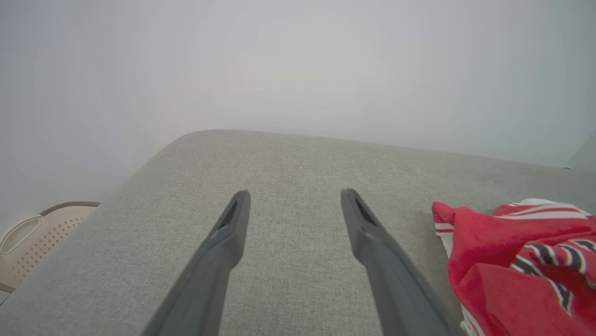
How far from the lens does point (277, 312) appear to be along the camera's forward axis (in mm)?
200

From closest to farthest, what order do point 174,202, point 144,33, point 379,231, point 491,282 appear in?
point 379,231 → point 491,282 → point 174,202 → point 144,33

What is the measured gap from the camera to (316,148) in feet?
1.423

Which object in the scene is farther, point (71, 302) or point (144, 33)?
point (144, 33)

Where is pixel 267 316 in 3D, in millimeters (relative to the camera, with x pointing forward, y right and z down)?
(198, -25, 135)

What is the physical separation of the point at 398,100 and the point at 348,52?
0.535 ft

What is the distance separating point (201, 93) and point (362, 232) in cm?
63.8

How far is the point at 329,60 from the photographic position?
0.523 metres

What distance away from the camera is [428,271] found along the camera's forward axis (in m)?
0.227

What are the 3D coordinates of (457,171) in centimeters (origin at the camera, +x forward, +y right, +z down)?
(38.1, 27.2, 1.6)

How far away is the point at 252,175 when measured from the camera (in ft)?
1.172

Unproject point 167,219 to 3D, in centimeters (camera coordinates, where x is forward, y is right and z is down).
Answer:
(28.7, -16.3, 7.3)

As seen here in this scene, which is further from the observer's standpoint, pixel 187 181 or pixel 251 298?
pixel 187 181

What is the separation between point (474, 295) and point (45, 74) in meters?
0.937

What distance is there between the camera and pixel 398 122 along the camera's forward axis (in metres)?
0.572

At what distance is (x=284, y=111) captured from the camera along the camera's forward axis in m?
0.605

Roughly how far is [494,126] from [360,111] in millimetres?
323

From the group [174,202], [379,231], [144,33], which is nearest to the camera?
[379,231]

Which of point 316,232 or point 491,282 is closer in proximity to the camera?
point 491,282

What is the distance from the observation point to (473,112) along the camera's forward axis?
528mm

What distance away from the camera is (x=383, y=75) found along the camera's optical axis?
52.0cm

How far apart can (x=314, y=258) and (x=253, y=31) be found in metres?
0.493

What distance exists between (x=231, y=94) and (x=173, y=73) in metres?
0.161
